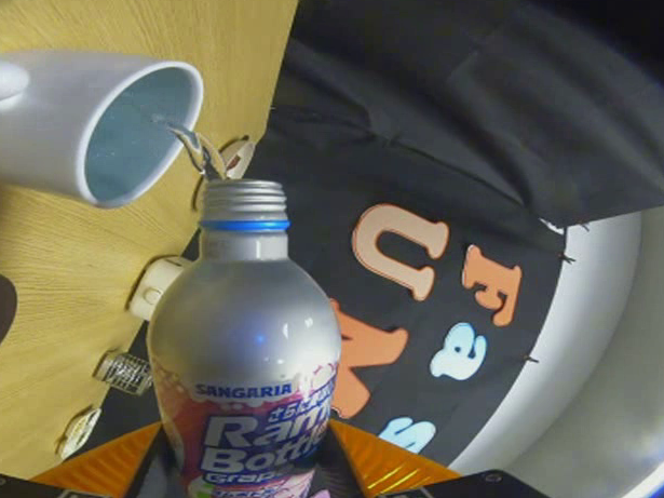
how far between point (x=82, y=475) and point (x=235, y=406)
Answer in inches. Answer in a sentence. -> The real-world distance between point (x=82, y=475) and point (x=235, y=406) is approximately 2 inches.
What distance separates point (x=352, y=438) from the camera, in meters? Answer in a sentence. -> From where the picture was taken, point (x=352, y=438) is about 0.12 meters away.
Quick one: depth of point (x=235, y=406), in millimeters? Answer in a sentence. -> From the viewpoint of this photo, point (x=235, y=406) is 87 millimeters away.
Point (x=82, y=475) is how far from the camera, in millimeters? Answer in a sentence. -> Point (x=82, y=475) has a depth from the camera of 63 millimeters.
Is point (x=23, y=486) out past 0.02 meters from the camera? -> Yes
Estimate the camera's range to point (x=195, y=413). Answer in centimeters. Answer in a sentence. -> Relative to the camera, point (x=195, y=413) sits at a depth of 9 centimeters.
